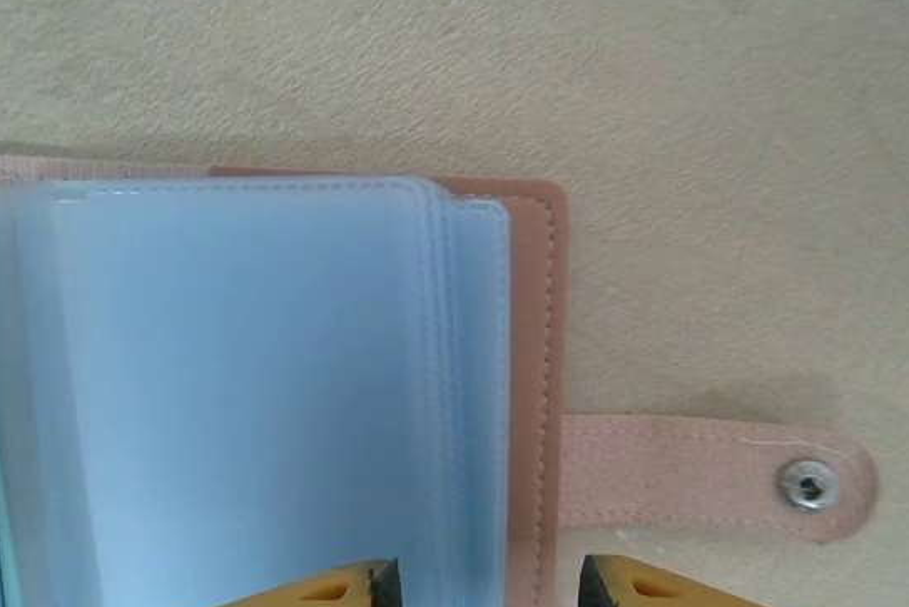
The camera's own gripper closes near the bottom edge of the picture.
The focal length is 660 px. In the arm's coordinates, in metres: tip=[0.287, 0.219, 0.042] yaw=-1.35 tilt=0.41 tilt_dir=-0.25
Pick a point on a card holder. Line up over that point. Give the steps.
Card holder: pixel (248, 375)
Going straight down, the gripper lands at: (469, 534)
Gap right in the picture: about -0.034 m
Gap up in the picture: about 0.029 m
Picture right, in the arm's axes = (cos(yaw), sin(yaw)) = (cos(-1.35), sin(-1.35)) = (0.219, -0.976)
Picture up, in the arm's axes = (-sin(yaw), cos(yaw)) = (0.976, 0.219)
Move = gap right * picture right + gap up * picture up = -0.034 * (0.219, -0.976) + 0.029 * (0.976, 0.219) = (0.021, 0.040) m
Target = tip + move = (0.287, 0.219) + (0.021, 0.040) = (0.308, 0.259) m
Length of the move = sqrt(0.021^2 + 0.040^2) = 0.045 m
Lined up before moving (within 0.02 m)? 0.045 >= 0.02, so no
